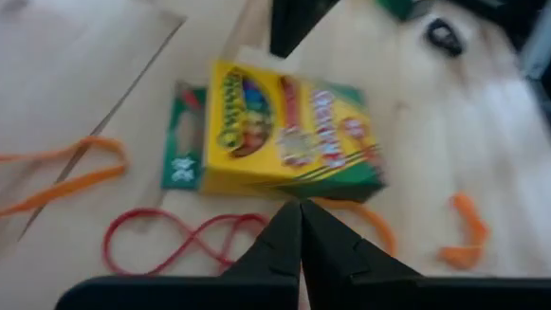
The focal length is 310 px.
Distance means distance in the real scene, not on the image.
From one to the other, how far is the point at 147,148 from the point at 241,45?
11.1 centimetres

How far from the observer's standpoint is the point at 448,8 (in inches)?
16.12

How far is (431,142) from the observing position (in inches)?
9.45

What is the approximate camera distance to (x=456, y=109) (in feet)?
0.91

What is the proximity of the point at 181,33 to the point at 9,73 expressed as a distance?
3.97 inches

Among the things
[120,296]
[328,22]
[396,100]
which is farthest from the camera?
[328,22]

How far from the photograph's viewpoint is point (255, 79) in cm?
17.1

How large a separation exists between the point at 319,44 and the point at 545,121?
0.26 metres

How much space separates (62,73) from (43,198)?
0.07 metres

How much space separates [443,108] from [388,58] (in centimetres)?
6.7

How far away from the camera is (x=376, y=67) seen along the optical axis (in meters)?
0.27

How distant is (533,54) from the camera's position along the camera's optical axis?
375mm

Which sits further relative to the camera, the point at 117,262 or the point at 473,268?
the point at 473,268

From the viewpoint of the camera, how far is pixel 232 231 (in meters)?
0.15

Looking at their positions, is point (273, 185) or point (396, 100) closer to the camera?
point (273, 185)

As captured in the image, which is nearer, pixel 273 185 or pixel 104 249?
pixel 104 249

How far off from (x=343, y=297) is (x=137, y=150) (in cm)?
12.9

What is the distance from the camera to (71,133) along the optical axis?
14.8cm

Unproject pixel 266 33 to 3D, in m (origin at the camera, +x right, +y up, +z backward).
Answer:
(-0.007, 0.097, -0.245)

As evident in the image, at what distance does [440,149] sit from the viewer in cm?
23.9

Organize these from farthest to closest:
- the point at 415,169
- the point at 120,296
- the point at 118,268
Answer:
the point at 415,169 > the point at 118,268 > the point at 120,296

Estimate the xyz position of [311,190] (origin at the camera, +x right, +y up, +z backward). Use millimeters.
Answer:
(18, -18, -156)

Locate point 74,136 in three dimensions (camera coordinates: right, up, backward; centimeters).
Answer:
(-9.8, 0.9, -14.8)
